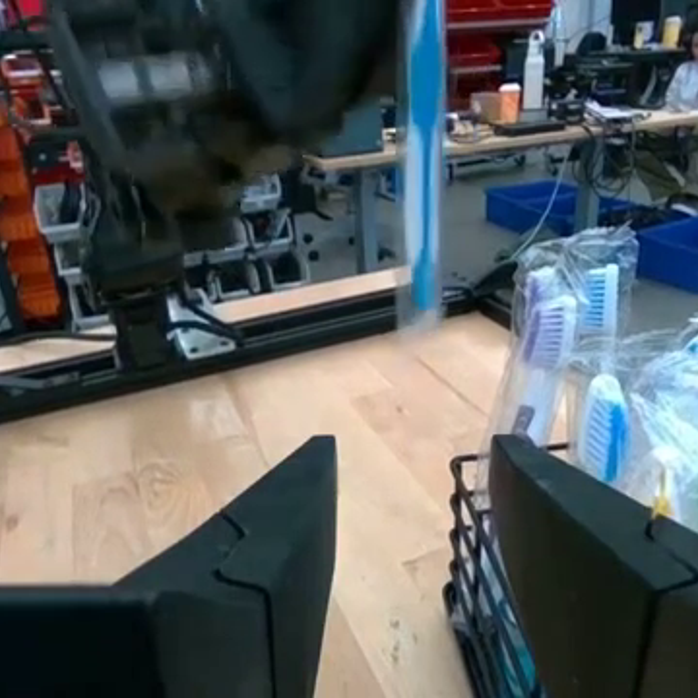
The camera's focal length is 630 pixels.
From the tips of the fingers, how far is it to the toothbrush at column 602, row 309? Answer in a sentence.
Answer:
The toothbrush at column 602, row 309 lies roughly 183 millimetres from the fingertips.
